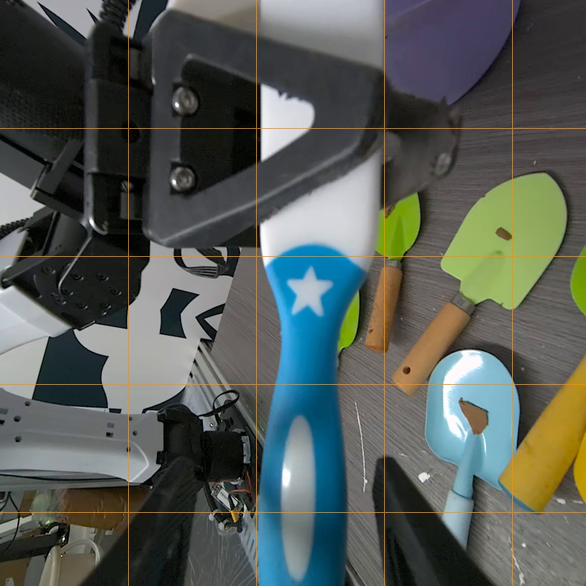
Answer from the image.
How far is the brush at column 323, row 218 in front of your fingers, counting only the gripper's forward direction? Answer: That'd be 0.022 m.
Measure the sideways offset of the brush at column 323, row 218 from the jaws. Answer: My estimate is 0.008 m right.
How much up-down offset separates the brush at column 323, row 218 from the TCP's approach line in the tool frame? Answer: Looks like 0.059 m up.
